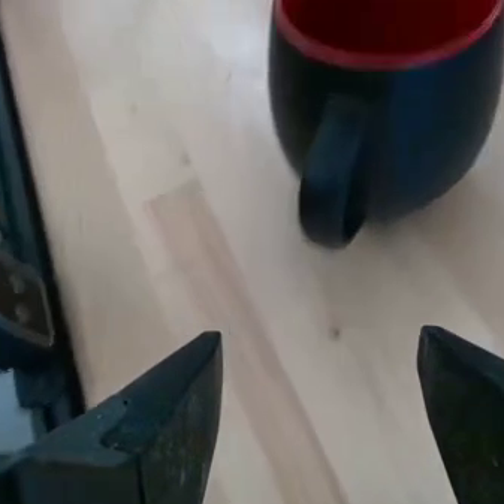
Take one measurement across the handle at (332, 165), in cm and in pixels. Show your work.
True size ≈ 5.8 cm
Endpoints: (329, 245), (336, 96)
Size in the image = √((336 - 329)² + (245 - 96)²) = 149 px
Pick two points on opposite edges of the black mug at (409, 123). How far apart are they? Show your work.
True size ≈ 9.3 cm
Endpoints: (275, 123), (491, 123)
Size in the image = 491 - 275 = 216 px
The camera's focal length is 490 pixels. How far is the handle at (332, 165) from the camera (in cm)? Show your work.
Depth = focal length · true size / size in the image = 490 · 5.8 / 149 = 19.1 cm
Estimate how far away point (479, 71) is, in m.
0.18
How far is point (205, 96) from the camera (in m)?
0.33
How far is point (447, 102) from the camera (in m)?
0.18
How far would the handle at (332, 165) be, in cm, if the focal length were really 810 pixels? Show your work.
Depth = focal length · true size / size in the image = 810 · 5.8 / 149 = 31.5 cm
